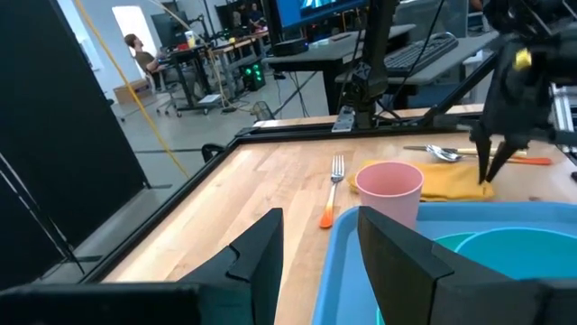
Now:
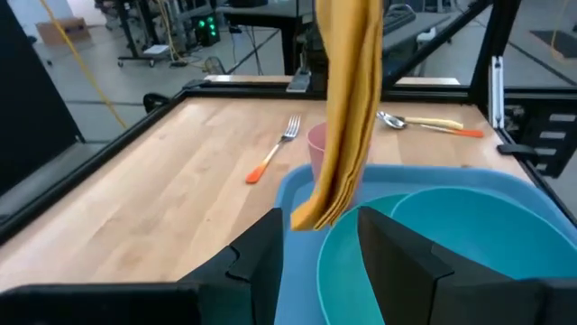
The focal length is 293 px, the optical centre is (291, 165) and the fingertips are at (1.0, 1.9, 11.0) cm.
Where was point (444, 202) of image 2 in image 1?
[514, 244]
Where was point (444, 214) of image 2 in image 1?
[516, 257]
